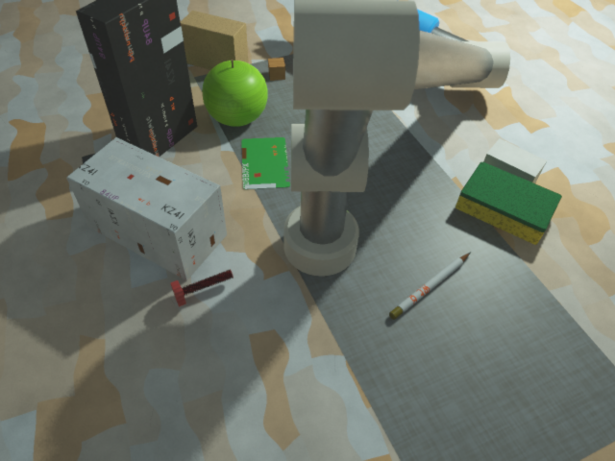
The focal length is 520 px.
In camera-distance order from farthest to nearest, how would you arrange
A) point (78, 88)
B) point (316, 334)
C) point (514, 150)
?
point (78, 88), point (514, 150), point (316, 334)

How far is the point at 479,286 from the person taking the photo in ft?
1.72

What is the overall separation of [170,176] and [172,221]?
2.26 inches

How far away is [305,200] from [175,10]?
9.86 inches

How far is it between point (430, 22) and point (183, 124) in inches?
13.25

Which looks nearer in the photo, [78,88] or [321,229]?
[321,229]

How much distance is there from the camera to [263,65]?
75.1 cm

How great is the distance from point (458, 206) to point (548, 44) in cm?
39.8

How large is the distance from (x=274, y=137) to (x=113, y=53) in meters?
0.22

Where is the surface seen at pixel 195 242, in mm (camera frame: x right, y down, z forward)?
(-107, 12, 498)

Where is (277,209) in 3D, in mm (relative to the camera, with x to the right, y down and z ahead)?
(-34, -23, 578)

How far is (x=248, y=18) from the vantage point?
32.73 inches

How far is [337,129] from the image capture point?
1.086 ft

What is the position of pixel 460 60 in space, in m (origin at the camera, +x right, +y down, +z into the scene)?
(0.134, -0.148, 0.461)

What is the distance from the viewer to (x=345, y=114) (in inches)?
12.21

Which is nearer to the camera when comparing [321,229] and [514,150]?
[321,229]

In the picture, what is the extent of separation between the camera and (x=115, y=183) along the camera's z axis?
49.0 centimetres

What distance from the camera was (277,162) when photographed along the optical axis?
62.4cm

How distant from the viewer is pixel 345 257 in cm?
51.0

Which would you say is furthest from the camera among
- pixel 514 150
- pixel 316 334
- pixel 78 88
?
pixel 78 88

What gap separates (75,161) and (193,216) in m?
0.23

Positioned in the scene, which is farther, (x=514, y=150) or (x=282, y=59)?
(x=282, y=59)

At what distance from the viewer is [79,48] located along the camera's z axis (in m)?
0.77
